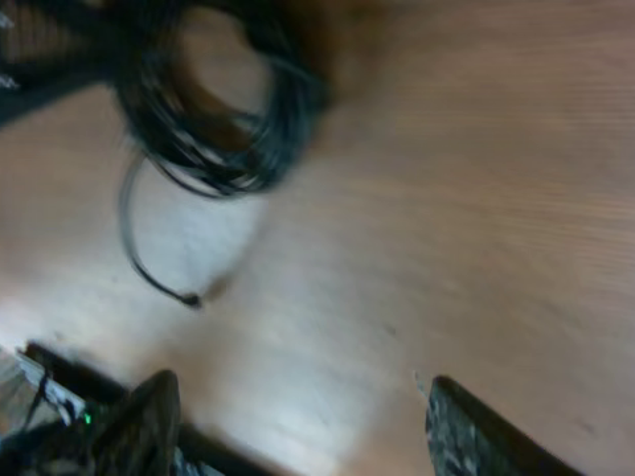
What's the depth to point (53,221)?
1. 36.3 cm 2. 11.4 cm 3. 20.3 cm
1
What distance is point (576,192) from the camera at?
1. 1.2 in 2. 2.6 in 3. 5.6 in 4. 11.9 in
3
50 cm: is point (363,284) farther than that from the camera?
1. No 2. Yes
1
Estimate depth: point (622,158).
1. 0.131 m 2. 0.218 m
1
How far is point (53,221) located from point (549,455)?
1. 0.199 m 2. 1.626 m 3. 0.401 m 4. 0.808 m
3
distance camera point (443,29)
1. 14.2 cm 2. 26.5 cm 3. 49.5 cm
1
